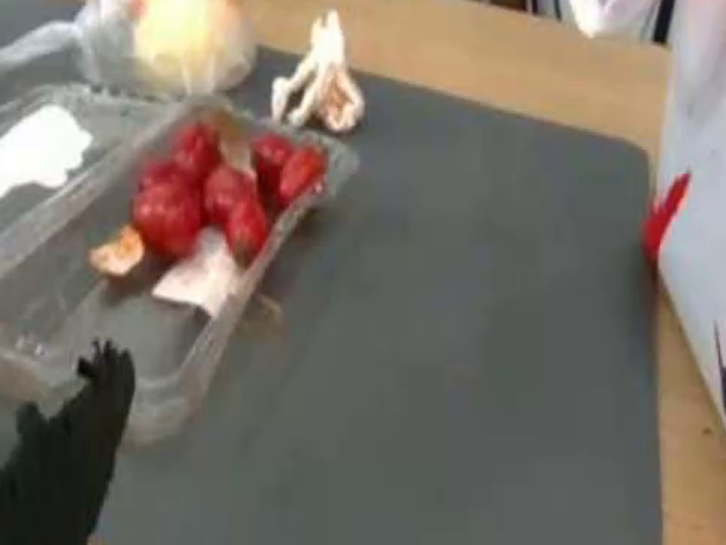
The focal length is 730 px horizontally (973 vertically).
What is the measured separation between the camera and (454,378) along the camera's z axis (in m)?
0.319

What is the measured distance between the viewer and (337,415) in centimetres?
29.4

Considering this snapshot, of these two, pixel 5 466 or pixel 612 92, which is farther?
pixel 612 92

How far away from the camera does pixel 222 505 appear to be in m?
0.255

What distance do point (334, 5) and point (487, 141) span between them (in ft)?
0.859

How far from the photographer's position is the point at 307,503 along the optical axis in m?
0.260

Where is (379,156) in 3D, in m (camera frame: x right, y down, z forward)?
(0.011, -0.054, 0.469)

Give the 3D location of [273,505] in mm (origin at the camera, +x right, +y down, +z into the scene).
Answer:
(-32, 63, 257)

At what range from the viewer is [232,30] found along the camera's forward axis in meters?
0.512

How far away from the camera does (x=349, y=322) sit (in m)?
0.340

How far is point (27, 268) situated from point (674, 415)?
0.298 metres

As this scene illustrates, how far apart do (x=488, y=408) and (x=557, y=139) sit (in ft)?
0.856

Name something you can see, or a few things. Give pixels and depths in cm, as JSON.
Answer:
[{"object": "clamshell", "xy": [105, 243], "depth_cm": 35.9}]

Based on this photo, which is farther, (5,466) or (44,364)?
(44,364)

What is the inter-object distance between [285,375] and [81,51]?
0.900 feet

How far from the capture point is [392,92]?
55.2cm

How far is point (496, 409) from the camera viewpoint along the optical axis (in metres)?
0.308

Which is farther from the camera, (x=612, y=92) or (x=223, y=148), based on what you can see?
(x=612, y=92)
